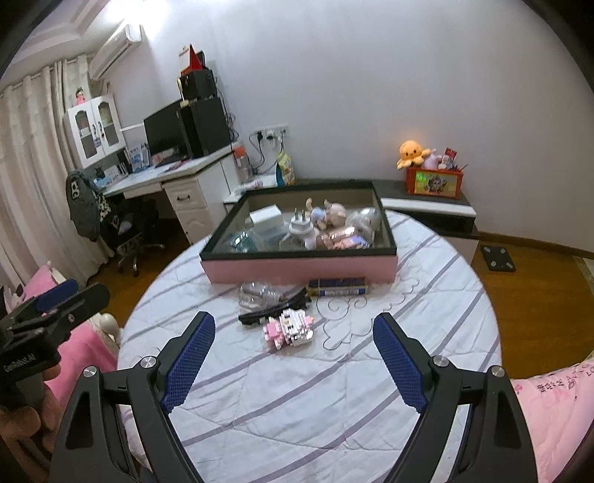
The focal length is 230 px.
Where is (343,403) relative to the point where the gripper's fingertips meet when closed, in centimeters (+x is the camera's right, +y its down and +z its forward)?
(4.8, 10.5, 5.2)

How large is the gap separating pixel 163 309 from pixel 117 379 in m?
0.298

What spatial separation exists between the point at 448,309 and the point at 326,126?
131.0 centimetres

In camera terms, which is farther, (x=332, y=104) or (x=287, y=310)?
(x=332, y=104)

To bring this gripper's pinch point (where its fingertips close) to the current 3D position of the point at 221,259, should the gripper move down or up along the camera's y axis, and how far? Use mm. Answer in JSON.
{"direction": "up", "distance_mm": 30}

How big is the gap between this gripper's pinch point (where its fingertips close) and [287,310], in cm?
15.2

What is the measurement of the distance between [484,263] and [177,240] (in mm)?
2480

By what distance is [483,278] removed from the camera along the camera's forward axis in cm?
101.8

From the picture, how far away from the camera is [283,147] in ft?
4.565

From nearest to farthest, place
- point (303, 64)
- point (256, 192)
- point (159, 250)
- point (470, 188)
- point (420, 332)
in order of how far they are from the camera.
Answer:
1. point (420, 332)
2. point (256, 192)
3. point (303, 64)
4. point (470, 188)
5. point (159, 250)

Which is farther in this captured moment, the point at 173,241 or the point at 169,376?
the point at 173,241

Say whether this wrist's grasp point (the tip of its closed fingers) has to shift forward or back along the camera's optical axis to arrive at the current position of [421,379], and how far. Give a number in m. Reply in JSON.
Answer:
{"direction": "back", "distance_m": 0.068}

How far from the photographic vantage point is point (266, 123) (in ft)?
4.342

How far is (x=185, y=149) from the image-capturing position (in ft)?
4.797

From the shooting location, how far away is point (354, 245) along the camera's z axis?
284 mm

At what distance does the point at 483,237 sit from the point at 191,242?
209.2cm

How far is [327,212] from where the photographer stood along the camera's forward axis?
0.392 m

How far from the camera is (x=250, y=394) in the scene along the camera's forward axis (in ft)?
0.665

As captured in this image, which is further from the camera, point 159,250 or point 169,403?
point 159,250

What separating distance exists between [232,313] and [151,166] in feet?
6.890

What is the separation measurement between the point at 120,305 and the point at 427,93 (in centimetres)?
252.1

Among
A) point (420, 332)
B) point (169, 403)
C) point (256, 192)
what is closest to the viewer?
point (169, 403)

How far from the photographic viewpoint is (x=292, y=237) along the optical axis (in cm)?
34.3

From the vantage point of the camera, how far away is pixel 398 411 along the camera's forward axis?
0.523 feet

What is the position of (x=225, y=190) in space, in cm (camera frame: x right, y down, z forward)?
(-42.1, -40.4, 136.7)

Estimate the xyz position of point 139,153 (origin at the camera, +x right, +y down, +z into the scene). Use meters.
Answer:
(-1.514, -1.006, 1.735)

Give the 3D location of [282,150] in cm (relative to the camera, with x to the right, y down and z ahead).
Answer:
(-6.2, -68.1, 138.6)
